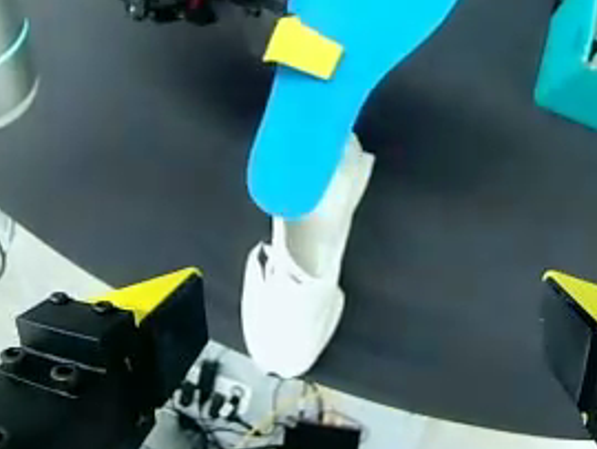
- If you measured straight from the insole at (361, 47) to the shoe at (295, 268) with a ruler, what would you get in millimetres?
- Roughly 204 mm.
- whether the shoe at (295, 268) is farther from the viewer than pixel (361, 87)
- Yes.
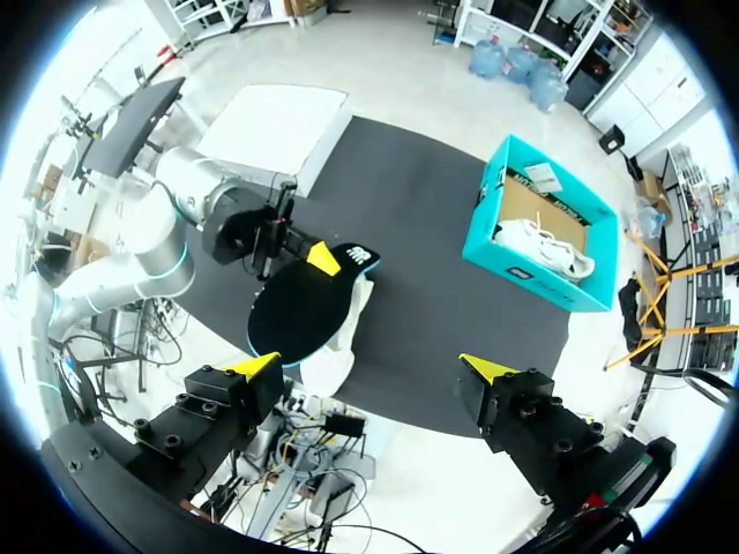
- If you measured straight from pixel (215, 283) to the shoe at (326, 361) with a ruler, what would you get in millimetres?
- Roughly 367 mm.
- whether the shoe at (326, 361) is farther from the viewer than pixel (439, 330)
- No.
